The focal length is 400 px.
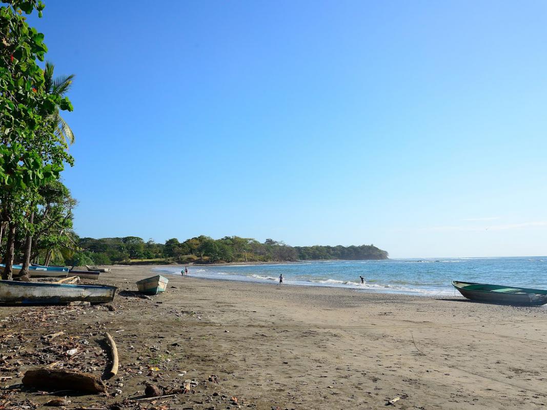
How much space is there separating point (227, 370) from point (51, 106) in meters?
4.80

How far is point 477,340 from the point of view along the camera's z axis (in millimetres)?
11115

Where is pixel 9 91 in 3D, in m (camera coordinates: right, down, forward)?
(-2.95, -1.26, 4.34)

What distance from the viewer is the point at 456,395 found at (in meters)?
6.12

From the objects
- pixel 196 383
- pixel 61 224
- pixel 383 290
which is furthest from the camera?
pixel 383 290

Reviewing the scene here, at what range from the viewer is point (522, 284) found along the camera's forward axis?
127ft

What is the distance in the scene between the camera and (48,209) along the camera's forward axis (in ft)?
77.2

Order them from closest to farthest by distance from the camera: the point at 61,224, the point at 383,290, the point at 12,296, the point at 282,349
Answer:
1. the point at 282,349
2. the point at 12,296
3. the point at 61,224
4. the point at 383,290

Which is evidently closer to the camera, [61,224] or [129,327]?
[129,327]

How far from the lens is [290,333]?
10.5m

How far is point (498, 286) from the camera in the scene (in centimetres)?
2554

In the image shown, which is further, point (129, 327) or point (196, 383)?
point (129, 327)

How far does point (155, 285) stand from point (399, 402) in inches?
601

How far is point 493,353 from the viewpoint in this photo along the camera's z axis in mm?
9470

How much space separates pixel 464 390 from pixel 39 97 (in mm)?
7262

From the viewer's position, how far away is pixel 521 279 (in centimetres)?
4677

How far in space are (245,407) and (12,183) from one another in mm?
3882

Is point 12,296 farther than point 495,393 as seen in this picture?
Yes

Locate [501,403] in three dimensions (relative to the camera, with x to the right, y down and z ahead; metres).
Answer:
(3.24, 2.84, 5.94)

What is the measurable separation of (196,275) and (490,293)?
4260 centimetres

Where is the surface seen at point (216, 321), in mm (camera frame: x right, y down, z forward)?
(-1713, 3485, 11938)

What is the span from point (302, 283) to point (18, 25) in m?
40.7

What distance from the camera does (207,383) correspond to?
588 centimetres
